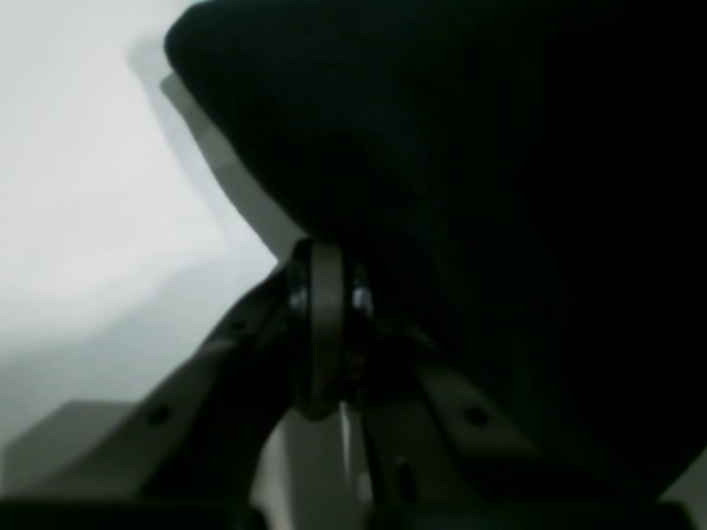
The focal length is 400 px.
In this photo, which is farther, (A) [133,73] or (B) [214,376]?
(A) [133,73]

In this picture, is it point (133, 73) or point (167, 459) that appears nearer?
point (167, 459)

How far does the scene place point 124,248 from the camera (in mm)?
105

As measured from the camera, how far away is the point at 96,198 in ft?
0.339

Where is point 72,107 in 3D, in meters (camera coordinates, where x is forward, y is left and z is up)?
(0.103, 0.076, 0.043)

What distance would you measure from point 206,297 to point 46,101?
68mm

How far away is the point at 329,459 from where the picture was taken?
116 millimetres

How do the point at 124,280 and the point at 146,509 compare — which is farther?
the point at 124,280

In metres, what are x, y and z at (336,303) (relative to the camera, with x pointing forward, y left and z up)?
(0.089, 0.004, -0.009)

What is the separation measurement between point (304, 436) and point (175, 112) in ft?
0.327

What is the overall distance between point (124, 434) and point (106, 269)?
0.207 feet

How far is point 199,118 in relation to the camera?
4.27 inches

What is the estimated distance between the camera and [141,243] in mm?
106

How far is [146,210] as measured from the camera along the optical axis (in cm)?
10.7

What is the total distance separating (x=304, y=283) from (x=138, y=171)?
0.060 metres

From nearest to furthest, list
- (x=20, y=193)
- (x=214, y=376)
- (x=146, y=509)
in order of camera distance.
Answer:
(x=146, y=509) → (x=214, y=376) → (x=20, y=193)

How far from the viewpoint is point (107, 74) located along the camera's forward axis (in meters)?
0.106

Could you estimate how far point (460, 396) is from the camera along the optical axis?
0.067m

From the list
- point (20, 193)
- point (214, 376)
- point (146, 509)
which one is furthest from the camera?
point (20, 193)

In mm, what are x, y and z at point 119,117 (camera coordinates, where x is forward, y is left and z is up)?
(106, 65, 41)

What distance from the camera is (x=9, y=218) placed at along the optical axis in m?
0.097
